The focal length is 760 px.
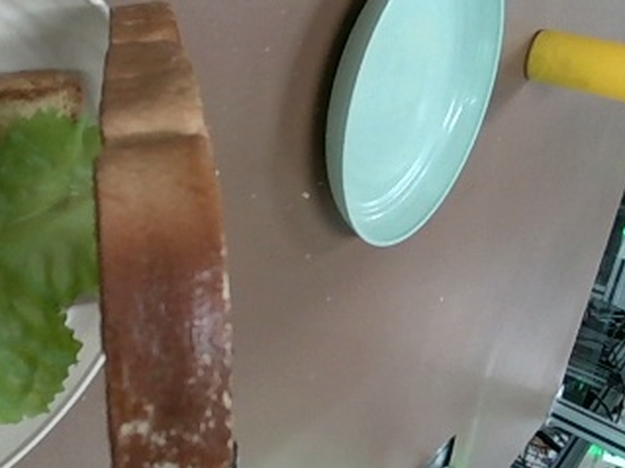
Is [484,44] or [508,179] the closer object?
[484,44]

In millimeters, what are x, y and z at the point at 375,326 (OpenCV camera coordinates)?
(49, 73, 623)

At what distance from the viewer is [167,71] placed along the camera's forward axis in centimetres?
14.3

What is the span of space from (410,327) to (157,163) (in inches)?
23.53

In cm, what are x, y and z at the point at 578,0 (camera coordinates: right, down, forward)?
(26.6, -23.6, 78.4)

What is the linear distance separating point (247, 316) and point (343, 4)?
0.186 m

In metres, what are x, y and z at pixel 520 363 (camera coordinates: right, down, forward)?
(0.298, 0.187, 1.154)

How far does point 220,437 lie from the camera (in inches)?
4.61

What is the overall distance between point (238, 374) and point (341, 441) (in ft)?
0.722

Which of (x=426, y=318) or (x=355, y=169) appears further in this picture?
(x=426, y=318)

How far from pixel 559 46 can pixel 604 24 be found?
0.818 ft

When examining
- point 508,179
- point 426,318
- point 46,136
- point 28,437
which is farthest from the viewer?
point 508,179

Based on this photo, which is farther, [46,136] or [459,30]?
[459,30]

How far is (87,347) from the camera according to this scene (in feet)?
1.020

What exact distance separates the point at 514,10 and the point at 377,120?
229 mm

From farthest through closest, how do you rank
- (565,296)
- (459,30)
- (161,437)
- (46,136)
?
(565,296)
(459,30)
(46,136)
(161,437)

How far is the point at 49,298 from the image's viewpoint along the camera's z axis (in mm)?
229

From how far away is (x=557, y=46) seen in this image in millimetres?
693

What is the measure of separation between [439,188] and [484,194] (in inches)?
7.35

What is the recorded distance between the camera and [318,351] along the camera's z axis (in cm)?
55.0

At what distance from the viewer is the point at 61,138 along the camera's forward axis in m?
0.244

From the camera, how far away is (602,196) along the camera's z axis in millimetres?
1262

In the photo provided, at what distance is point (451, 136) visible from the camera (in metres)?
0.575
